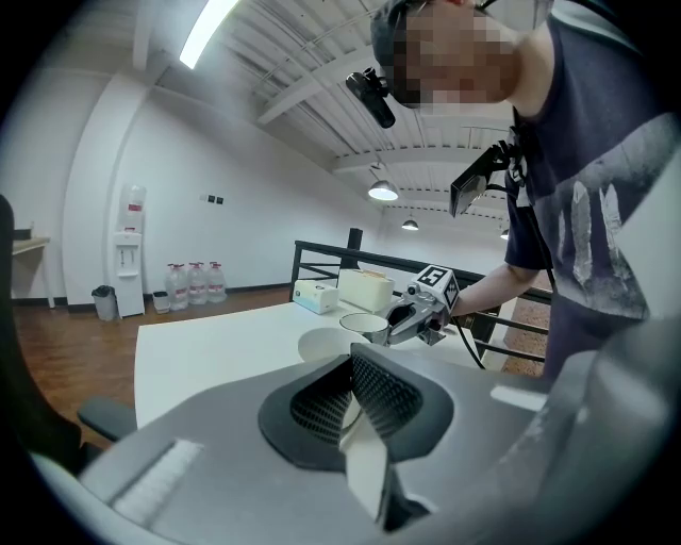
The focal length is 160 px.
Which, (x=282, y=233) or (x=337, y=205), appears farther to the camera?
(x=337, y=205)

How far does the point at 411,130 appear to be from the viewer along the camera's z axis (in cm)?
170.0

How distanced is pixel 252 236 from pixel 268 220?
347 millimetres

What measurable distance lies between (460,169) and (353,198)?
92.34 inches

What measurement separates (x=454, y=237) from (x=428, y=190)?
1581mm

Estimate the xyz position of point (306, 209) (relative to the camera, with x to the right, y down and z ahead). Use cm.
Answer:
(-66.2, -112.5, 274.4)

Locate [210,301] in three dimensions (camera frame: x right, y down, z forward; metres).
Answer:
(-1.662, 0.375, 1.650)

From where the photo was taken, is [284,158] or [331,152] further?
[331,152]

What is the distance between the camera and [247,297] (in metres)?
2.068

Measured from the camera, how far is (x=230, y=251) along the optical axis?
1.927m

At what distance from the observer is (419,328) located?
0.876 ft

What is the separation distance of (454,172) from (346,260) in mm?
2636

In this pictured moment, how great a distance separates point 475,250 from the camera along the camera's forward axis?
12.005ft

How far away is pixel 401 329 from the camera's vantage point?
0.840 feet

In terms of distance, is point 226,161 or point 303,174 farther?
point 303,174

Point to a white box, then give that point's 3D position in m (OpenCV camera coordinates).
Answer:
[368, 287], at (0.089, 0.059, 0.572)

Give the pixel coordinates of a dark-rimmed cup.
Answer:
[363,321]

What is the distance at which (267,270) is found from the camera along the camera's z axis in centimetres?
244.6

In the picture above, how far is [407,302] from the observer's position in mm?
314
